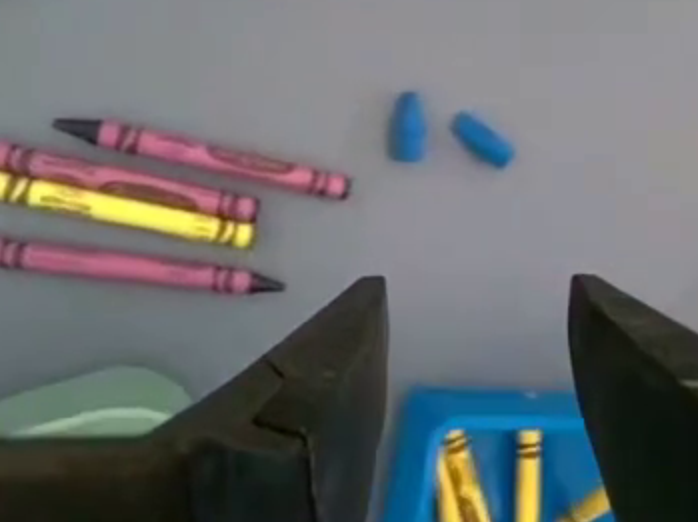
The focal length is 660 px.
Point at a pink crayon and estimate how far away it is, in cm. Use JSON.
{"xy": [165, 145], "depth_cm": 20.4}
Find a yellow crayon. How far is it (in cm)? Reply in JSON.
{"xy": [21, 191], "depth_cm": 19.1}
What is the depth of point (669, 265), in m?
0.286
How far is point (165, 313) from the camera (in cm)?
21.4
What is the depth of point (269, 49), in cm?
21.7
